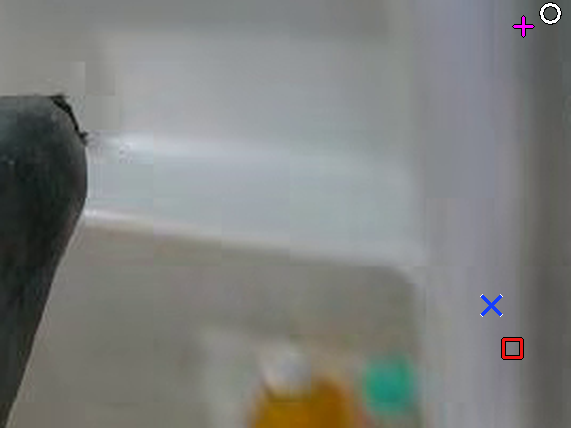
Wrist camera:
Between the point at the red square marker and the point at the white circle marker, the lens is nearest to the point at the white circle marker.
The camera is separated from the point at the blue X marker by 43.3 cm.
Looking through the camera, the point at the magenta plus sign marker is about 37.1 cm away.
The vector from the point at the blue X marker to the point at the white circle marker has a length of 14.6 cm.
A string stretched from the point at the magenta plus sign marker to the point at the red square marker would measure 18.0 cm.
